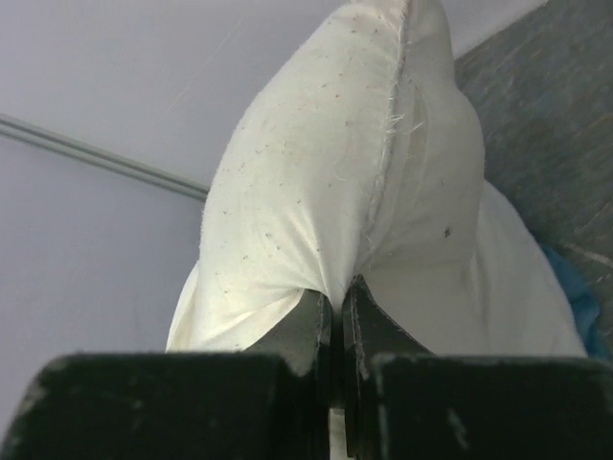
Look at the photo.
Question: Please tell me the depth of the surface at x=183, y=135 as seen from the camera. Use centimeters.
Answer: 83.2 cm

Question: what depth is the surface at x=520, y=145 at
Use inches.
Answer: 17.1 in

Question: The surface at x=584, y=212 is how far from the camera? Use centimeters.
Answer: 36.1 cm

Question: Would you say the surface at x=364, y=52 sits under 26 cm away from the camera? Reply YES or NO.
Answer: YES

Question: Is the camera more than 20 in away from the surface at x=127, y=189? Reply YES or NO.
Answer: YES

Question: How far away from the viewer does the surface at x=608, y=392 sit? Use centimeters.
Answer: 3.0 cm

